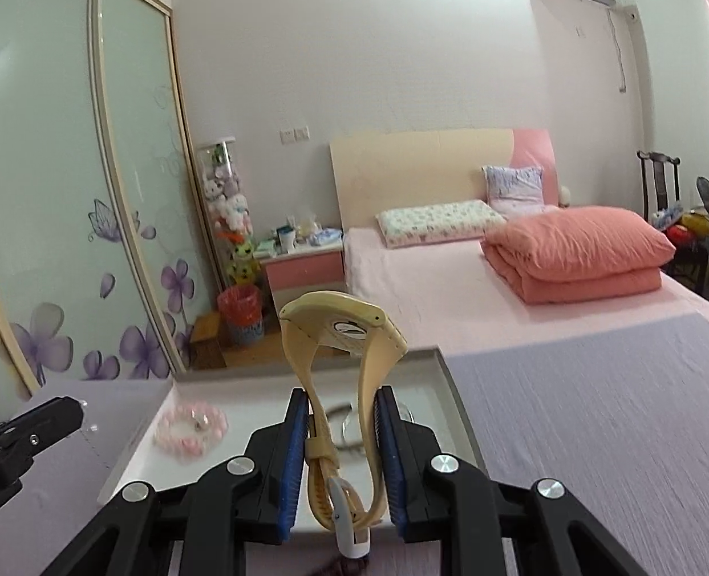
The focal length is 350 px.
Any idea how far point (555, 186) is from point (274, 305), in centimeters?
200.2
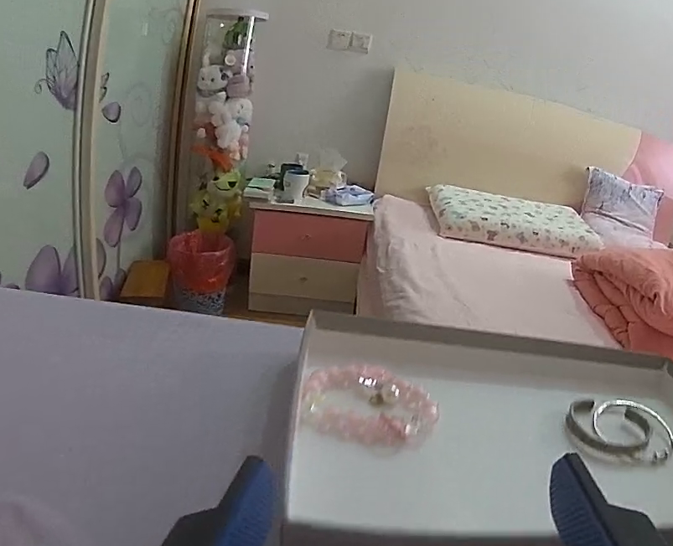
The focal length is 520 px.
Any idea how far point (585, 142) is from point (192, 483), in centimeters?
228.3
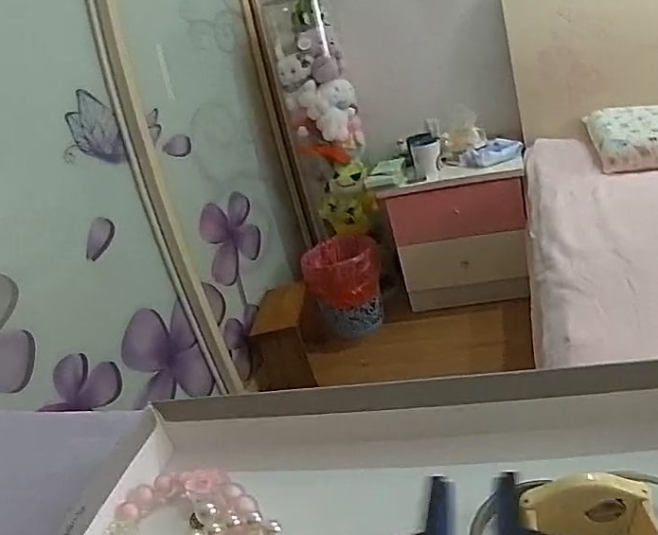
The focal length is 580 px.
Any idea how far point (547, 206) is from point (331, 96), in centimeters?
88.2
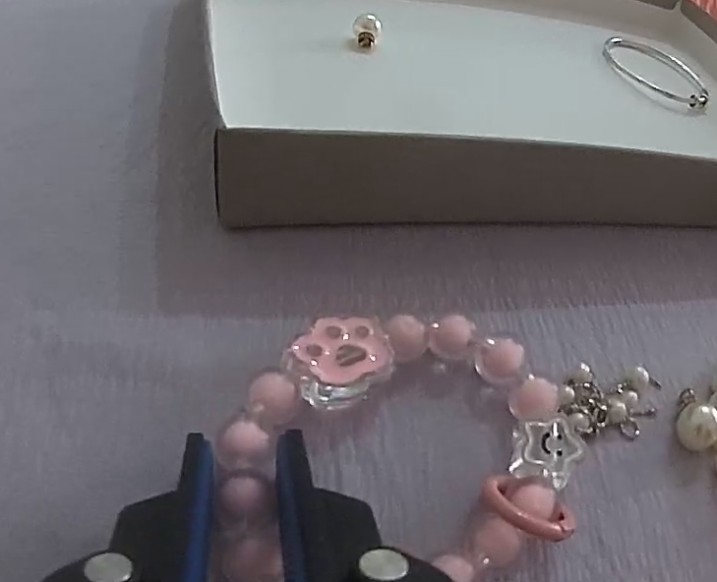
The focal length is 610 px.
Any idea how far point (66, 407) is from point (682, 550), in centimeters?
15.4
